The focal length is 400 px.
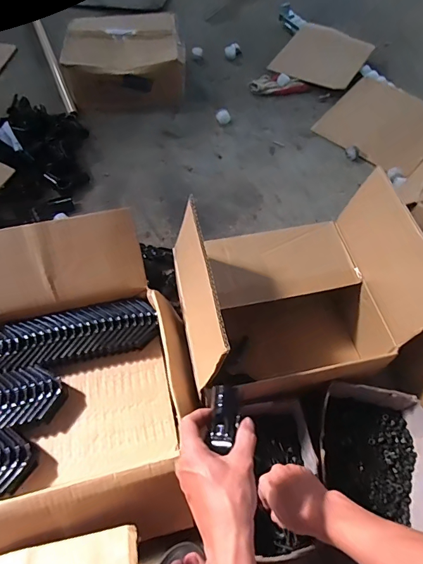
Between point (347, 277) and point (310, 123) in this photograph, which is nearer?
point (347, 277)

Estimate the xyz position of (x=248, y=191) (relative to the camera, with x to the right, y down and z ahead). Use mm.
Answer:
(92, -225, 994)

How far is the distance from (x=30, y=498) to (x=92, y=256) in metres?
0.355

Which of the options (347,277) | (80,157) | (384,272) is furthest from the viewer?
(80,157)

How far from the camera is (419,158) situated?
1.011 m

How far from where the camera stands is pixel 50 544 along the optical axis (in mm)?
509

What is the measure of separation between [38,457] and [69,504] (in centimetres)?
10.0

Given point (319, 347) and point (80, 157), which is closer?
point (319, 347)

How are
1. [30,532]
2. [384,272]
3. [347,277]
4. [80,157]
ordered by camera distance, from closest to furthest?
[30,532] < [384,272] < [347,277] < [80,157]

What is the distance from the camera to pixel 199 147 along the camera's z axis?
1.077 metres

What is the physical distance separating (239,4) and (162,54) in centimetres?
56.2

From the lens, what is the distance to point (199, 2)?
4.784 feet

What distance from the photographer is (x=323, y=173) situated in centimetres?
101.3

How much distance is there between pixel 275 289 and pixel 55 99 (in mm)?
916

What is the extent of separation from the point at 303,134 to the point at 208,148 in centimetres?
27.0

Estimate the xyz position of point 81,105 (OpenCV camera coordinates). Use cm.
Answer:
(-37.1, -50.2, 114.3)

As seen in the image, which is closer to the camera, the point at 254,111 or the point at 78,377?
the point at 78,377

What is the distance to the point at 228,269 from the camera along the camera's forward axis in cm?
68.4

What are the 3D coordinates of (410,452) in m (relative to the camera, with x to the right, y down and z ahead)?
(0.314, 0.269, 0.634)

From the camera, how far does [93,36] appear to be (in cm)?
111.3

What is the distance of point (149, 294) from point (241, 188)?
44.4cm

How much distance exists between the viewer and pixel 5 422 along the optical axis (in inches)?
23.04

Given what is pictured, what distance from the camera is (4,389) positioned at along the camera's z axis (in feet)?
1.996
